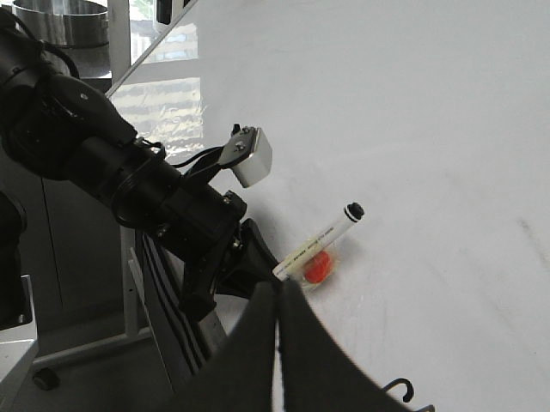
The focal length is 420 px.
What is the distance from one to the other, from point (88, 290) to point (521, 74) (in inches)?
49.47

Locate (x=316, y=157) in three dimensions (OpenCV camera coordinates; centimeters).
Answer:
(4.0, -4.1, 43.9)

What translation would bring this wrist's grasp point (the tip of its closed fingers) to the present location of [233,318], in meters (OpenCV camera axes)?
(-0.044, 0.085, 0.288)

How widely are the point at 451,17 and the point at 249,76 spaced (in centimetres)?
25.8

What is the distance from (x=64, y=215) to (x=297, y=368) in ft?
3.772

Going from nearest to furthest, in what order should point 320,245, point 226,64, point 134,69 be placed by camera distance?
point 320,245 → point 226,64 → point 134,69

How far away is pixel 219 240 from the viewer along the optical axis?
0.316 m

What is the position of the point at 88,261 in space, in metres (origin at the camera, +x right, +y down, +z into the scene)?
(-0.538, 0.183, 1.202)

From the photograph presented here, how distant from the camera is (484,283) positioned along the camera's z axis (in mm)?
296

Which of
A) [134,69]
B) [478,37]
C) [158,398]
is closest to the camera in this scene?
[478,37]

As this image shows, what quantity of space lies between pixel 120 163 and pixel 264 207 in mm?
183

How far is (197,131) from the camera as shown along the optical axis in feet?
1.907

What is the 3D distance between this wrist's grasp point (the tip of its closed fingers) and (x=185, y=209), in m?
0.207

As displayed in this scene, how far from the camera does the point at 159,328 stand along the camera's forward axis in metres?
0.797

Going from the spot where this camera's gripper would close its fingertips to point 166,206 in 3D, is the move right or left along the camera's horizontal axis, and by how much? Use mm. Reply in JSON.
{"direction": "left", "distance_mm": 82}

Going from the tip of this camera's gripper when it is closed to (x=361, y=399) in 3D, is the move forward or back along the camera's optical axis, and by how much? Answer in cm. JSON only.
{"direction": "back", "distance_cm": 5.2}

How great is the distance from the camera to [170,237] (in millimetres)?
315

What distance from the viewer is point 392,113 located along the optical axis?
407 millimetres

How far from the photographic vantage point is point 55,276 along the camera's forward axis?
1193 mm

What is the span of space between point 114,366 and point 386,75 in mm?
1220

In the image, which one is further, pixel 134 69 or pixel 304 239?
pixel 134 69

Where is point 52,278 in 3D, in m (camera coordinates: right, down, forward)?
(-0.635, 0.229, 1.194)

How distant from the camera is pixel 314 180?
16.79 inches

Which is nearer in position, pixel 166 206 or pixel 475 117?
pixel 166 206

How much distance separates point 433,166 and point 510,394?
17.8cm

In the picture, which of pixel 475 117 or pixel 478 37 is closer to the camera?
pixel 475 117

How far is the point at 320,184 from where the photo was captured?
16.53 inches
